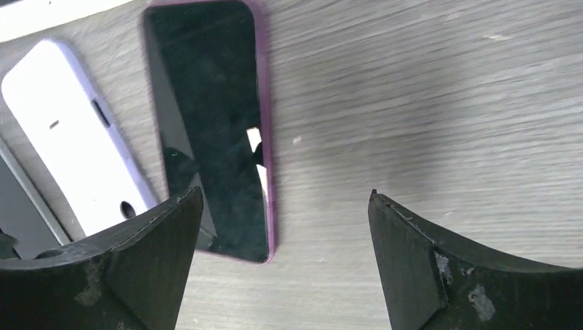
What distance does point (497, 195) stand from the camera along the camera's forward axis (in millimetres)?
144

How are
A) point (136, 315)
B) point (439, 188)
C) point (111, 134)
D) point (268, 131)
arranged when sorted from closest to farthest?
point (136, 315), point (439, 188), point (268, 131), point (111, 134)

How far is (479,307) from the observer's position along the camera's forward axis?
6.4cm

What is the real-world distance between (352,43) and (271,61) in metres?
0.040

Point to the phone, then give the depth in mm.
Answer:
[210, 124], 179 mm

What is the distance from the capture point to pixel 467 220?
0.503 feet

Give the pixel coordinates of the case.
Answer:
(75,139)

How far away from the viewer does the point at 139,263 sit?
9.0 centimetres

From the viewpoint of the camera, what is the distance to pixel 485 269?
0.063m

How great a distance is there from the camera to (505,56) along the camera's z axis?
0.126 m

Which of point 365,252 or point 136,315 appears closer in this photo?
point 136,315

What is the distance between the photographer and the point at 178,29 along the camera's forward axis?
167 millimetres

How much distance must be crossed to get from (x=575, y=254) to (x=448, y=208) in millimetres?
54

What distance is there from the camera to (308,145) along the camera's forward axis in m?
0.169

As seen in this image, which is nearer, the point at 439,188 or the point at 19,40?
the point at 439,188

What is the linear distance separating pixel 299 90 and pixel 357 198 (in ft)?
0.207

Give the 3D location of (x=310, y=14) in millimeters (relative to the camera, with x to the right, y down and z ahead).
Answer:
(8, -68, 146)

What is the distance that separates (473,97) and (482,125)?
0.013 m

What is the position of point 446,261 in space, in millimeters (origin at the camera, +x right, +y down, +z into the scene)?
(37, 23, 77)
